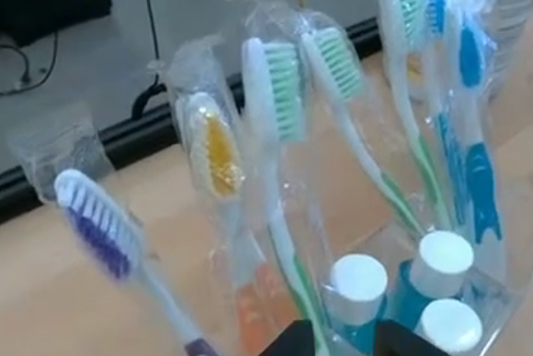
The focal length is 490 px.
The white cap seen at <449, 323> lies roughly 0.08 metres from the fingertips.
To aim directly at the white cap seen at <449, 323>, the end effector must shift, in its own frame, down.
